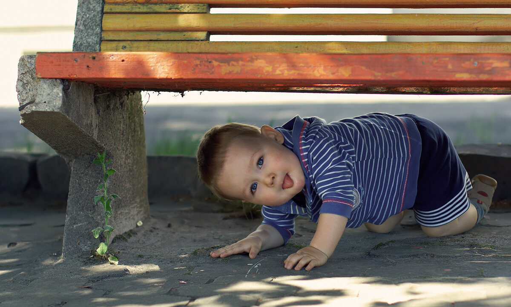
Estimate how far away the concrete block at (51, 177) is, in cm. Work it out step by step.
Edge pixels: (53, 155), (53, 199)
Physical size ≈ 35.6 cm
Size in pixels = 199 - 155 = 44 px
Focal length ≈ 450 px
Depth = focal length * physical size / size in pixels = 450 * 35.6 / 44 = 364.1 cm
